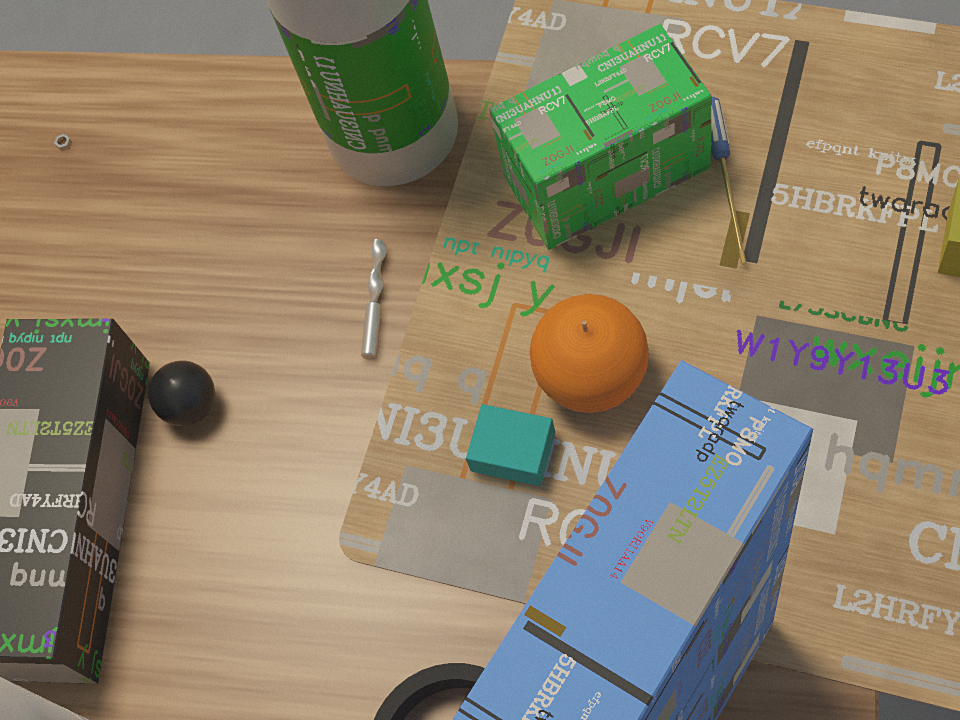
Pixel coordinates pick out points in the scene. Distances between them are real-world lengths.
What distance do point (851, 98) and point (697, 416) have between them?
455 millimetres

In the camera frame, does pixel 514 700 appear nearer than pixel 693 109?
Yes

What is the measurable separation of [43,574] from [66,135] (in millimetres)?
335

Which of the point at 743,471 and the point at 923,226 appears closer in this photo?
the point at 743,471

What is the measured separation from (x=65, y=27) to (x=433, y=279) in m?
1.33

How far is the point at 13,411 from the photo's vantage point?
33.11 inches

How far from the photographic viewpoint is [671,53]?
2.821 ft

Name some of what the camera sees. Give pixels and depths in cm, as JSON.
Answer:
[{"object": "screwdriver", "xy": [721, 156], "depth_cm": 91.1}]

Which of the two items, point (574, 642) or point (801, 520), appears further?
point (801, 520)

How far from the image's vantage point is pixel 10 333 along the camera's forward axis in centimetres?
86.3

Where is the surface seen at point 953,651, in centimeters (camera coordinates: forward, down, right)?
(77.9, 15.6, 25.3)

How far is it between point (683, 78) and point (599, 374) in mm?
184

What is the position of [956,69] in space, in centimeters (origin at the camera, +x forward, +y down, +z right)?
(92.4, -18.4, 30.2)

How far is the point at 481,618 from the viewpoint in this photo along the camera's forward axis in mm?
823

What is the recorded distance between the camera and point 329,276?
3.036 ft

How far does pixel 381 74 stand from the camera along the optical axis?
84.0 cm

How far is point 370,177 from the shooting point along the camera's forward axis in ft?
3.08

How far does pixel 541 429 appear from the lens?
32.97 inches
